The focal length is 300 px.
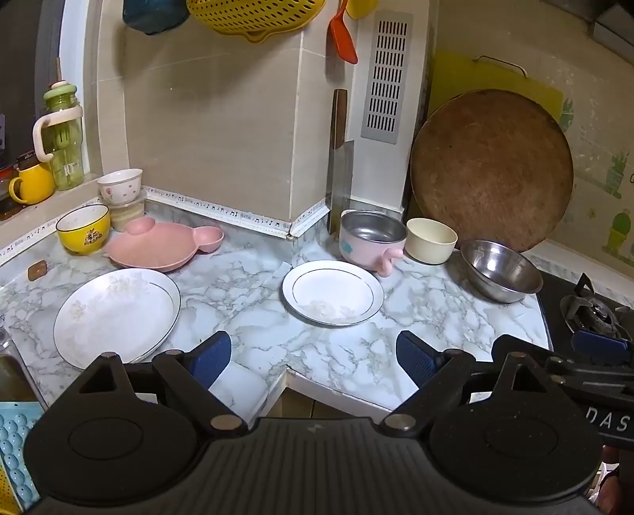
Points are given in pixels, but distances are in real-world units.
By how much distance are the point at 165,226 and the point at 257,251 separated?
212 millimetres

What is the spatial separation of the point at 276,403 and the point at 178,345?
147 mm

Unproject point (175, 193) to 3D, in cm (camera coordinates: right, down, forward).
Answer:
(-30.7, -14.8, 59.7)

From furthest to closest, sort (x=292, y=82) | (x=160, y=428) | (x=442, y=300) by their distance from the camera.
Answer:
(x=442, y=300) > (x=292, y=82) > (x=160, y=428)

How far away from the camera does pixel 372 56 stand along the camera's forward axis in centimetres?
51.4

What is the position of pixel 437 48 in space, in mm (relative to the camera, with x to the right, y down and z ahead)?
(291, -503, 525)

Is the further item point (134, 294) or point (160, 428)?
point (134, 294)

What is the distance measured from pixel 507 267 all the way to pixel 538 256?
8.75 inches

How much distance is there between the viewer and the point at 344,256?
0.538 metres

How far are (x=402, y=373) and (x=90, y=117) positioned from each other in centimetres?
83.2

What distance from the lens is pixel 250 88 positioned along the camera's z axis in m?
0.417

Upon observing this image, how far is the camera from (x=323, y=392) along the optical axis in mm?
333

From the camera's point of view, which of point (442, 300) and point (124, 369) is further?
point (442, 300)

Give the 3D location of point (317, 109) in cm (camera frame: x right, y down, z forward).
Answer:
(0.6, -25.8, 46.2)

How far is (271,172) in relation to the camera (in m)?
0.474

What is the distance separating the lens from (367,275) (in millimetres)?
508

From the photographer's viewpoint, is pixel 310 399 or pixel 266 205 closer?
pixel 310 399

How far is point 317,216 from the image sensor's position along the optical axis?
57.5cm

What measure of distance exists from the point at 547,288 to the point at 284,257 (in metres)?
0.591

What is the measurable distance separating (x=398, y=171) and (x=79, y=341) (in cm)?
67.0

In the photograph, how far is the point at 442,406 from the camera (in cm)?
6.5

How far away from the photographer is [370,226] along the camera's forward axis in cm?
58.2

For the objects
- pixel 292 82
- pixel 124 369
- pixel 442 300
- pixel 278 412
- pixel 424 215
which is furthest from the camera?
pixel 424 215
